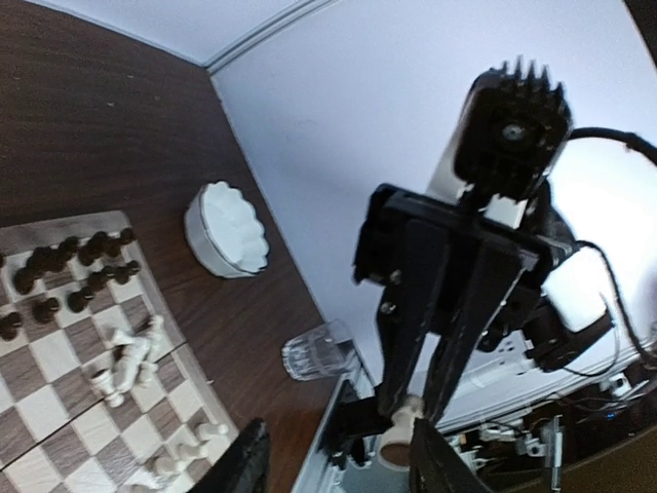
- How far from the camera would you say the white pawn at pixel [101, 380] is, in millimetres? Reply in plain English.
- The camera is 193 mm from the white pawn at pixel [101, 380].
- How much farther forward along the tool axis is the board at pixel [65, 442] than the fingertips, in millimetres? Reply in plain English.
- Close to 26 mm.
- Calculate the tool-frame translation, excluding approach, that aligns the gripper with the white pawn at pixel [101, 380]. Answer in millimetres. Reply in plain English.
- The sideways and vertical offset from the gripper's axis to the white pawn at pixel [101, 380] is 168 mm left and 72 mm down.
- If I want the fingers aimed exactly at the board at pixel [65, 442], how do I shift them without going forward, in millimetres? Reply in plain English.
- You'd go 180 mm left and 87 mm down.
